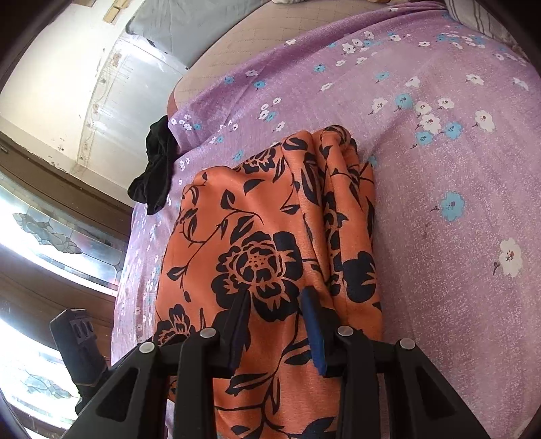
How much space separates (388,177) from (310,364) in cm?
14.4

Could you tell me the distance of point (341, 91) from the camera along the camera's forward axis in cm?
22.2

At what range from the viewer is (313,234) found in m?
0.11

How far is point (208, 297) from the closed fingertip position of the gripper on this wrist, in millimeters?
55

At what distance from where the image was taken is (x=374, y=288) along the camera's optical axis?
9.1cm

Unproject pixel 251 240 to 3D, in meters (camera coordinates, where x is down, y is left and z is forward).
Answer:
(0.003, 0.017, 0.156)

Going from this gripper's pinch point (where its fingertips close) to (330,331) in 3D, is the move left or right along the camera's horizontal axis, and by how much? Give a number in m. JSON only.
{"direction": "right", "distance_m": 0.022}

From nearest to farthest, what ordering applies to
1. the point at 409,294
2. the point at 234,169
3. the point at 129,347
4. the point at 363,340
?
the point at 363,340, the point at 409,294, the point at 234,169, the point at 129,347

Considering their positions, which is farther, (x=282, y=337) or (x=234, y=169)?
(x=234, y=169)

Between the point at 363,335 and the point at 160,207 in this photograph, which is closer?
the point at 363,335

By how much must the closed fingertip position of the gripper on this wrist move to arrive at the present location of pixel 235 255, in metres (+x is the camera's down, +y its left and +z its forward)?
(-0.023, 0.031, 0.028)

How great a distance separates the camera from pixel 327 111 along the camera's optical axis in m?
0.22

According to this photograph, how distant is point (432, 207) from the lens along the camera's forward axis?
4.38 inches

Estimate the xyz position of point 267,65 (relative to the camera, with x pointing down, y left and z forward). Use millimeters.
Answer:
(-366, 15, 327)

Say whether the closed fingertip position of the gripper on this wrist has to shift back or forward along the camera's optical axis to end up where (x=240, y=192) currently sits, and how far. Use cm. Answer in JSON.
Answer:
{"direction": "forward", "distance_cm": 5.7}

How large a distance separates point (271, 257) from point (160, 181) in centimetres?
57.4

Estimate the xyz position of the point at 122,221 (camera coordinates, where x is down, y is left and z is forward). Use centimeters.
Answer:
(-10.5, 96.7, 105.7)

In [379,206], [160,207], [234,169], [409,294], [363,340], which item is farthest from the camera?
[160,207]

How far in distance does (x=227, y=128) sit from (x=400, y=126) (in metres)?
0.36

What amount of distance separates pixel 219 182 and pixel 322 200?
132 millimetres

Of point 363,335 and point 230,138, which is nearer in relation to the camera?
point 363,335

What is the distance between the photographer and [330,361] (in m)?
0.06

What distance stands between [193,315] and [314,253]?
0.11 m

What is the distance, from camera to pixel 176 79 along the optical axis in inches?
59.06

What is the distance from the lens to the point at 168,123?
1.644 ft

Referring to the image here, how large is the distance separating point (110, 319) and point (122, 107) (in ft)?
5.28

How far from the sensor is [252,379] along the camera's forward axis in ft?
0.30
